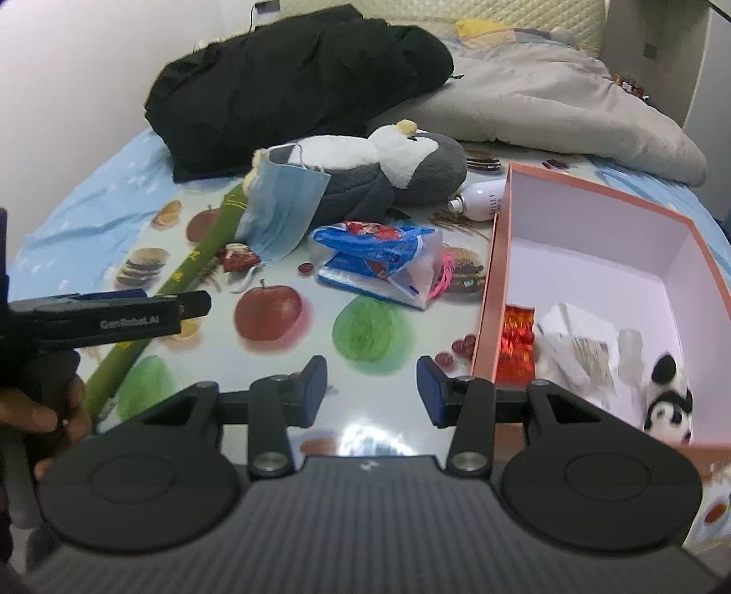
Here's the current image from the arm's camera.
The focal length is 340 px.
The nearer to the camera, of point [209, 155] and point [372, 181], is point [372, 181].
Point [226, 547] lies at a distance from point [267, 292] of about 15.5 in.
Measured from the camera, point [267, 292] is 16.1 in away.
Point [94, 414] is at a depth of 10.7 in.
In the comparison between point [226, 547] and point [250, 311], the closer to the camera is point [226, 547].
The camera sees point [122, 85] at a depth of 40.6 in.
